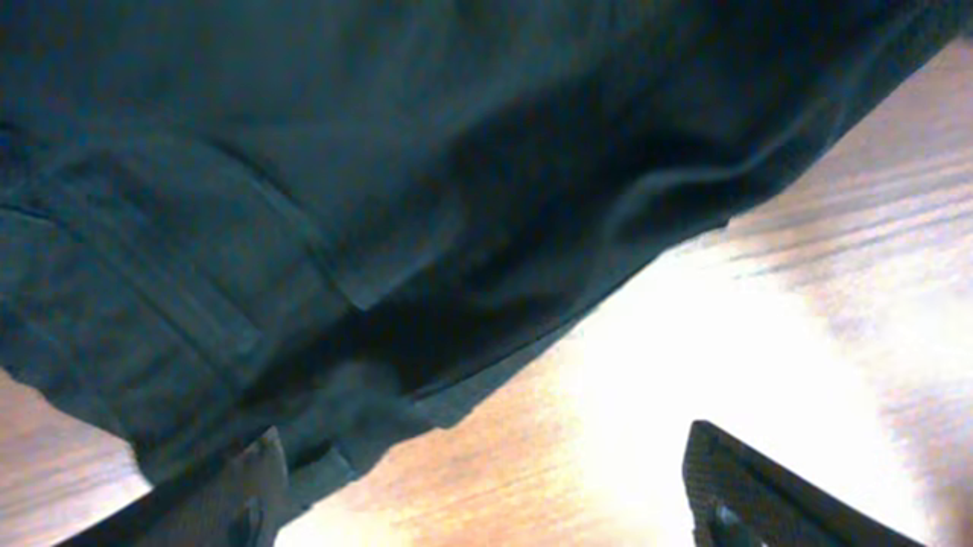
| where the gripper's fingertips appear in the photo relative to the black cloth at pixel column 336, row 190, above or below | Below |
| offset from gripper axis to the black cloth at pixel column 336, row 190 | Left 6.0cm and up 1.5cm |
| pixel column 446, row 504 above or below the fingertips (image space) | Below |
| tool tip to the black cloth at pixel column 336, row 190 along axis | 12.2cm |
